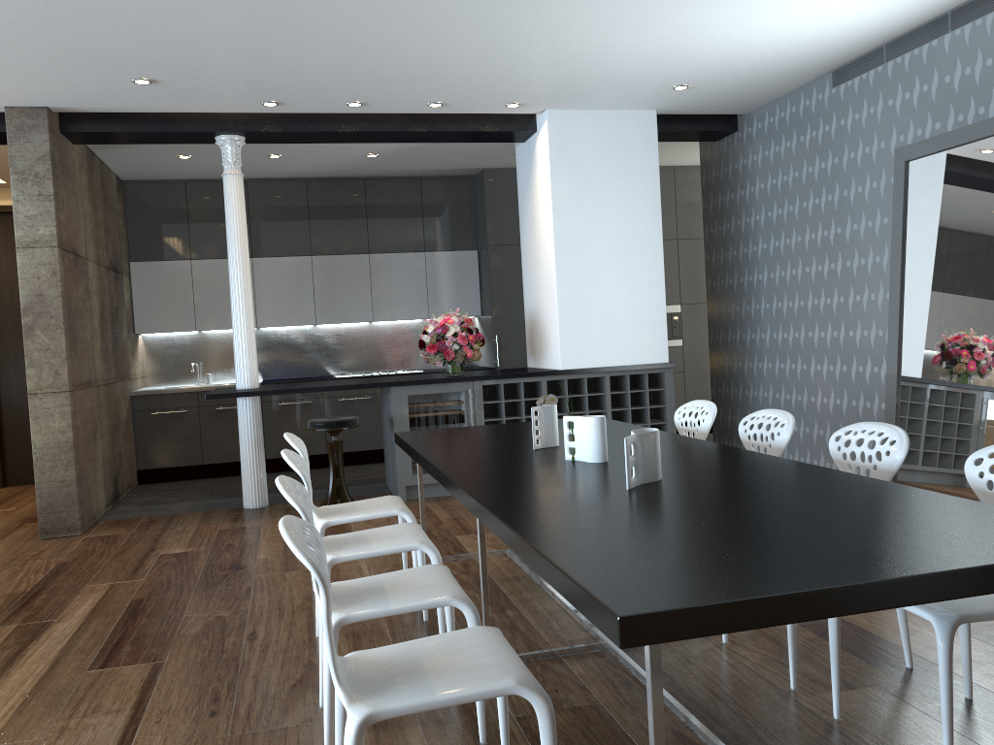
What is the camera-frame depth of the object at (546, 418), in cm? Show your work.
Edges: (543, 395), (546, 447)
True size across the view ≈ 23.2 cm
Size in the image = √((546 − 543)² + (447 − 395)²) = 52 px
Focal length ≈ 860 px
Depth = focal length × true size / size in the image = 860 × 23.2 / 52 = 383.7 cm
